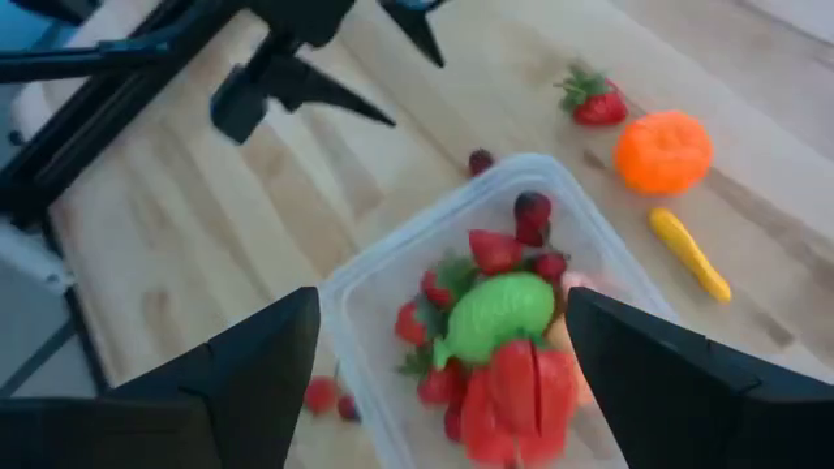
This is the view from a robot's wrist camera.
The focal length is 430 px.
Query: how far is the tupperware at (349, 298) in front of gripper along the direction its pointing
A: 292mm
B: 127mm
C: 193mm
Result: C
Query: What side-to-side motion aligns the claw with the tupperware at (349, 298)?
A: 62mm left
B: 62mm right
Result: A
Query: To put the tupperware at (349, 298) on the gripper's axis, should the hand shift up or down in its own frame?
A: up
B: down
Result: B
